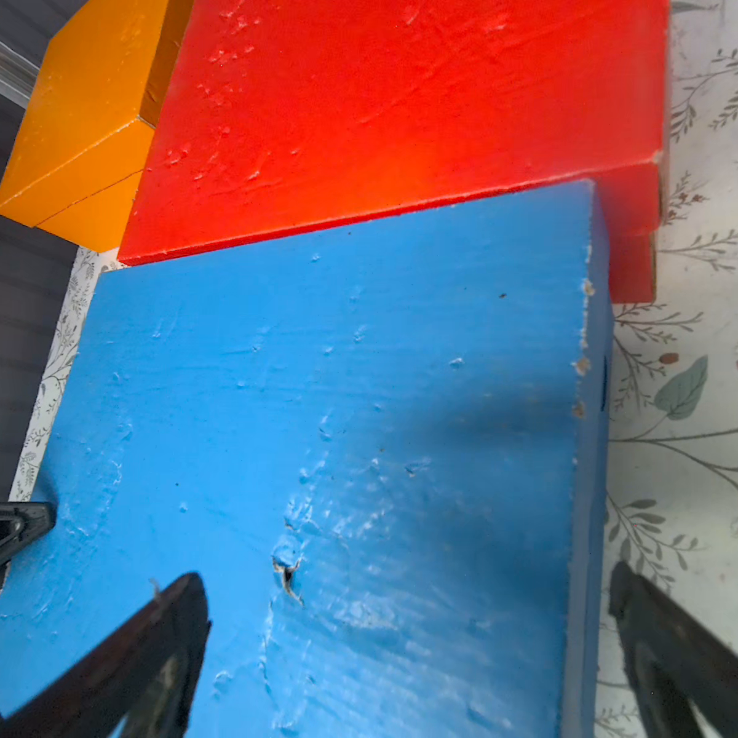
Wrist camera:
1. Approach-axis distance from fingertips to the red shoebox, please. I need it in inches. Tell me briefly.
Approximately 6.8 inches.
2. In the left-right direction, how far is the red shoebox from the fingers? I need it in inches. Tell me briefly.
Just about 1.6 inches to the left.
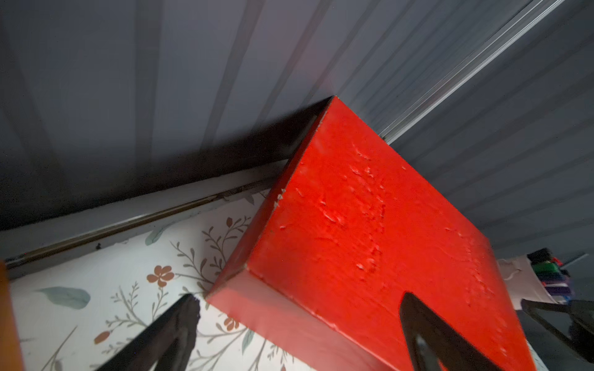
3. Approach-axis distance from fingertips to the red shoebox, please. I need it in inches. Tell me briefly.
Approximately 2.9 inches.
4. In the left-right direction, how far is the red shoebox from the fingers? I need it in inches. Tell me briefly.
Just about 1.9 inches to the right.
